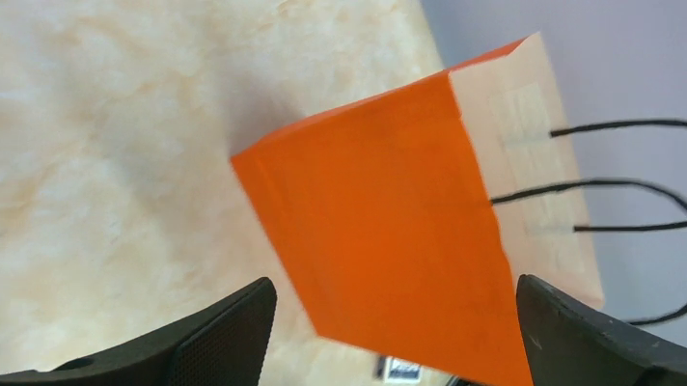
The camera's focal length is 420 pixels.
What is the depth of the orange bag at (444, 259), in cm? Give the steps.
Real span ≈ 21.2 cm
Edges: (383, 93), (490, 384)
Span in the image = √((490 − 383)² + (384 − 93)²) = 310 px
Distance from the camera = focal length × real span / span in the image = 420 × 21.2 / 310 = 28.7 cm
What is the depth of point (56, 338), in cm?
30.1
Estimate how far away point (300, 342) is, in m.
0.443
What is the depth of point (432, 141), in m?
0.235
